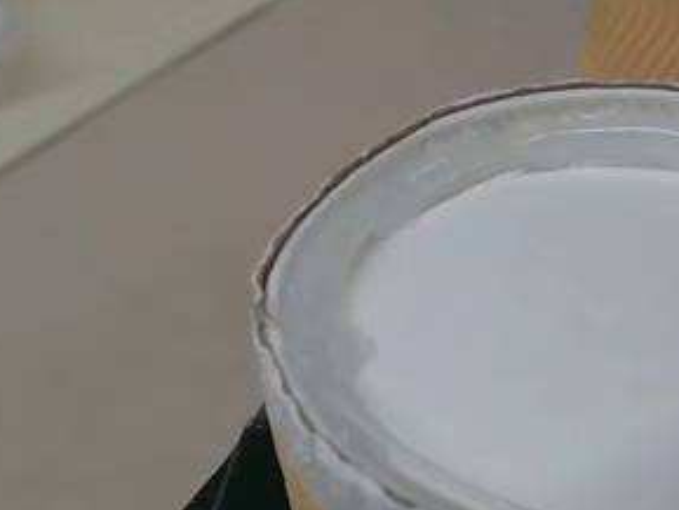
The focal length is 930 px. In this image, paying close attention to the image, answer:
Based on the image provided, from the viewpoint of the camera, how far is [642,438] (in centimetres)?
5.8

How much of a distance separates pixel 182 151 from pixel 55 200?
0.134 feet

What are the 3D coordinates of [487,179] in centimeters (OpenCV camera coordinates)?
(1.2, -0.6, 7.8)

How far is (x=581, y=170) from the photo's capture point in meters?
0.078

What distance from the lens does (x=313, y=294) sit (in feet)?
0.227

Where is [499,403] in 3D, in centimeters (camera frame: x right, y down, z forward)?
(1.1, 1.0, 6.1)

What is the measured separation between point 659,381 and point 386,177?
28 mm

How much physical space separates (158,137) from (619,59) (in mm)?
151

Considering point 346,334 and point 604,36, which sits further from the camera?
point 604,36

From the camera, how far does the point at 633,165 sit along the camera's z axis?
0.078 m

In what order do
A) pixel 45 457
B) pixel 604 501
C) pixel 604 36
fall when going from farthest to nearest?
1. pixel 604 36
2. pixel 45 457
3. pixel 604 501

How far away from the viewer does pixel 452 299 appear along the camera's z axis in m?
0.069

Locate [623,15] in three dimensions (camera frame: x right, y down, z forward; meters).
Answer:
(0.073, -0.062, 0.236)

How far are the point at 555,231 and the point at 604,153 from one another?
0.011 m

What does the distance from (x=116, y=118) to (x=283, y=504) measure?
10.88 inches

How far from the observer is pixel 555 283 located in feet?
0.225

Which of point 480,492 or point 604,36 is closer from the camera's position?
point 480,492

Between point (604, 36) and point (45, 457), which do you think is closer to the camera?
point (45, 457)

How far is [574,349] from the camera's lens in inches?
2.51

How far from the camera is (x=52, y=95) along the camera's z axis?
34.5 centimetres

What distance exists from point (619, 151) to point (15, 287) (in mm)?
211

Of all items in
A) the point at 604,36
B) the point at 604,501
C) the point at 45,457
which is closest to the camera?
the point at 604,501

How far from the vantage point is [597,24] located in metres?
0.249
